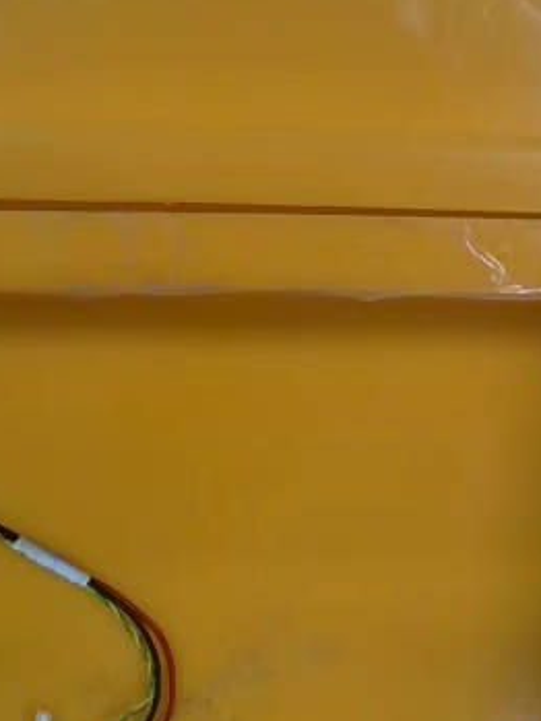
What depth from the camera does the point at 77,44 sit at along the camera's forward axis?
0.221m

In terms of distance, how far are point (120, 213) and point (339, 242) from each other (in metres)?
0.044

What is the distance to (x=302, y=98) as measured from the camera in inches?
8.95

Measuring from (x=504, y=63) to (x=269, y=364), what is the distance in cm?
10.4

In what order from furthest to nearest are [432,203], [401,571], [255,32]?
[401,571] → [255,32] → [432,203]

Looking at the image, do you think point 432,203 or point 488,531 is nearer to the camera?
point 432,203

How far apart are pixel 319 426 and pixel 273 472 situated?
19mm

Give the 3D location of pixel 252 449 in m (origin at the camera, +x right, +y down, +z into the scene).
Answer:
(-0.005, 0.026, 0.237)

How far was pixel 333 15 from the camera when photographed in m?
0.226

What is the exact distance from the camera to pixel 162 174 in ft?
0.539

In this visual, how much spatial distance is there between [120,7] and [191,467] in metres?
0.124

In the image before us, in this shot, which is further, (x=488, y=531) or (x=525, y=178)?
(x=488, y=531)

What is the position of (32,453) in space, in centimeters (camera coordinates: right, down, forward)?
(-6.8, 2.7, 23.1)

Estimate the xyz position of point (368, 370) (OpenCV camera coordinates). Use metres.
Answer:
(0.028, 0.003, 0.238)

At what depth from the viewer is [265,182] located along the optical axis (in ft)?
0.545

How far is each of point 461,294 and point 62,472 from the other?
125mm

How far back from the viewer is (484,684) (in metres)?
0.252

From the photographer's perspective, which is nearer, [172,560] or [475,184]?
[475,184]

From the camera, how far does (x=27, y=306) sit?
0.227 metres

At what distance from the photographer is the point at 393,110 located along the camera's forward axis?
0.230m

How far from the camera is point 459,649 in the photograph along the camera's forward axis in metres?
0.250

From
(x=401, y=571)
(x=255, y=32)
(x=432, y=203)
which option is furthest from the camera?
(x=401, y=571)

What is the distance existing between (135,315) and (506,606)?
145mm
